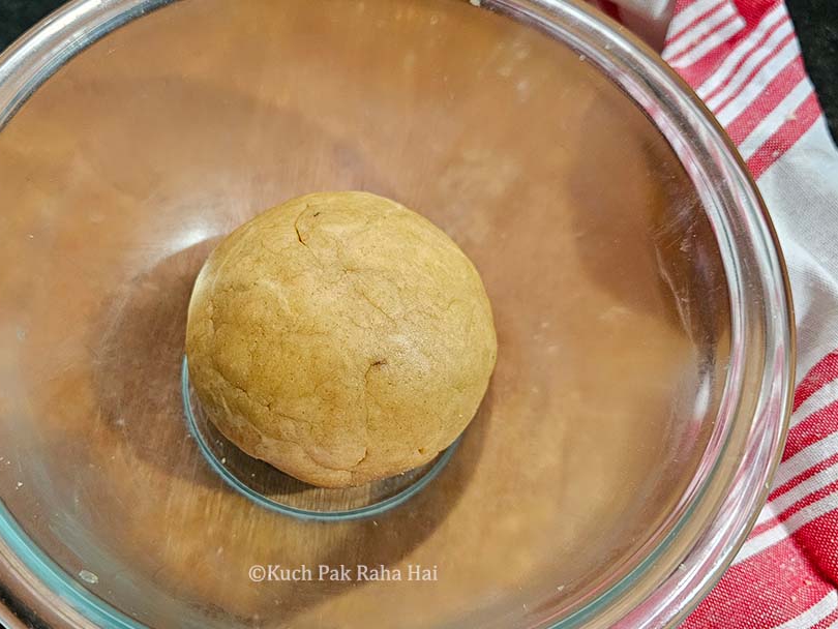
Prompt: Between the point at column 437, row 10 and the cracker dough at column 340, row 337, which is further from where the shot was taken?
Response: point at column 437, row 10

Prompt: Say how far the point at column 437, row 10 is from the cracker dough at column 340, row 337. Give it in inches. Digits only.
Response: 5.8

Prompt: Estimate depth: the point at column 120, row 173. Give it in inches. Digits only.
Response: 19.1

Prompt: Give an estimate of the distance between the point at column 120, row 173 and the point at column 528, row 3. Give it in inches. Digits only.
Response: 6.7

